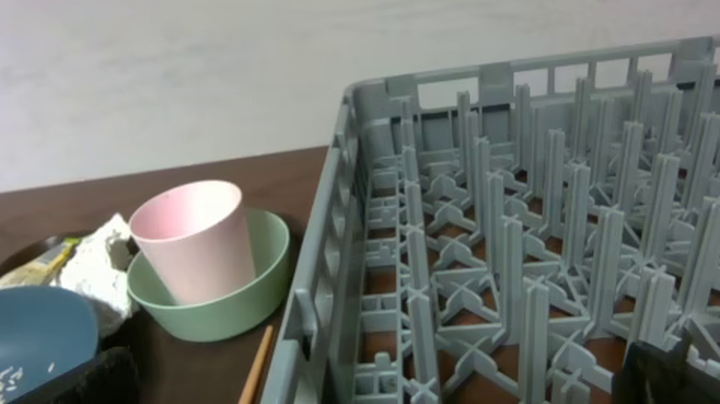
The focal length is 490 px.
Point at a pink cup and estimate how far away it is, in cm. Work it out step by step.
Position in the image: (217, 261)
Edges: (144, 255), (245, 230)
Apparent size = √((245 − 144)² + (255 − 230)²) = 104 px
Physical size ≈ 6.4 cm
Depth = focal length × physical size / apparent size = 490 × 6.4 / 104 = 30.2 cm
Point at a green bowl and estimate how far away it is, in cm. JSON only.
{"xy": [211, 321], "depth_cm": 31.8}
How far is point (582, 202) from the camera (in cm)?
32.4
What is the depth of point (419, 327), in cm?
24.0
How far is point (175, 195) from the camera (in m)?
0.350
